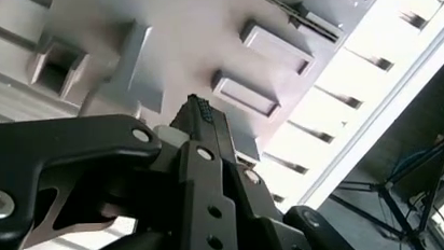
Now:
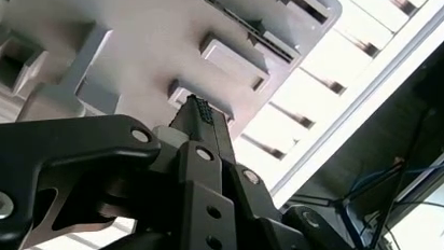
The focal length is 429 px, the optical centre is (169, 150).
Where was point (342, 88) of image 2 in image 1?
[389, 64]
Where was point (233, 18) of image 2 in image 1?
[274, 3]
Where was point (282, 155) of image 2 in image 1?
[331, 138]
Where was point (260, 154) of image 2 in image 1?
[307, 139]
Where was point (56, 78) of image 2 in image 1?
[104, 78]
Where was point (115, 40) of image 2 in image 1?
[155, 37]
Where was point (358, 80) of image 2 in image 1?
[405, 54]
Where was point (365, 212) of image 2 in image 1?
[410, 194]
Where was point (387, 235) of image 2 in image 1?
[435, 216]
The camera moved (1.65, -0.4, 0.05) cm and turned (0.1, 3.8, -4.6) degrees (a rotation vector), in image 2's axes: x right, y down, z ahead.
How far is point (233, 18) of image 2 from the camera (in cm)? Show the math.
Match in image 1: (274, 3)
Lens distortion: small
Corrected for the turn = (274, 3) rotated by (-0.1, -3.8, 4.6) degrees = (255, 14)
Disparity in x = 255 - 233 = 22 px
Pixels from centre = 255 - 169 = 86 px
Depth = (focal length * move right - pixels from centre * move ahead) / disparity = (429 * 1.65 - 86 * 0.05) / 22 = (707.85 - 4.3) / 22 = 703.55 / 22 = 32.0 cm
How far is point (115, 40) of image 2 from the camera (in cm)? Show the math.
Match in image 1: (155, 37)
Lens distortion: small
Corrected for the turn = (155, 37) rotated by (-0.1, -3.8, 4.6) degrees = (136, 35)
Disparity in x = 136 - 115 = 21 px
Pixels from centre = 136 - 169 = -33 px
Depth = (focal length * move right - pixels from centre * move ahead) / disparity = (429 * 1.65 - (-33) * 0.05) / 21 = (707.85 - (-1.65)) / 21 = 709.5 / 21 = 33.8 cm
